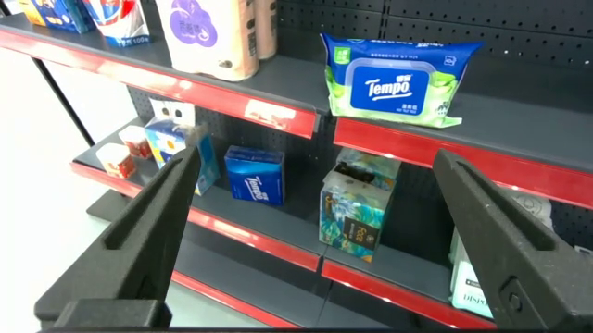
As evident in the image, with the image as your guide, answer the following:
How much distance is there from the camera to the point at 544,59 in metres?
0.544

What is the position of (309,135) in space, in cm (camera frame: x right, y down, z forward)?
(2.1, -5.0, 45.1)

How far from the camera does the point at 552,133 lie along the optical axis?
0.402 meters

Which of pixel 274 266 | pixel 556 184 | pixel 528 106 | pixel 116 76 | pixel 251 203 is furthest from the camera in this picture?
pixel 274 266

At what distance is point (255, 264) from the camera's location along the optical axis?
1.080 m

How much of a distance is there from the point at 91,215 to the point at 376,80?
1.597 m

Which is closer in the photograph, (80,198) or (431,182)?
(431,182)

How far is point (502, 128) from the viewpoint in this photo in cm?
41.3

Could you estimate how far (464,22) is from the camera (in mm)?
560

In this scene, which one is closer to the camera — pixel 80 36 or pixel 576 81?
pixel 576 81

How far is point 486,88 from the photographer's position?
0.495 meters

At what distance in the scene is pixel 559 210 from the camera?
734 millimetres

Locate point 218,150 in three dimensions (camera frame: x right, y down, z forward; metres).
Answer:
(-0.246, -0.061, 0.977)

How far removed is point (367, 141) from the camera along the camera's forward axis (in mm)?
431

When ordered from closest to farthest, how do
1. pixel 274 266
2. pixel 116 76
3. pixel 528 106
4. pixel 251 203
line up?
1. pixel 528 106
2. pixel 116 76
3. pixel 251 203
4. pixel 274 266

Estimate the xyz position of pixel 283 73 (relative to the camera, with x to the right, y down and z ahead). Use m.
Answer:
(-0.020, -0.163, 0.522)

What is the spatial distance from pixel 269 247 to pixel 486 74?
0.572m

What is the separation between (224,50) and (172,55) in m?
0.107

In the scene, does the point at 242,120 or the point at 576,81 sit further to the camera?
the point at 242,120

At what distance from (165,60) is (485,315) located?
2.549ft

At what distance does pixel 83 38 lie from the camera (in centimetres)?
64.7

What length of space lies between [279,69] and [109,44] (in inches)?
14.48

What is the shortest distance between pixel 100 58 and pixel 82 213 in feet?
4.065
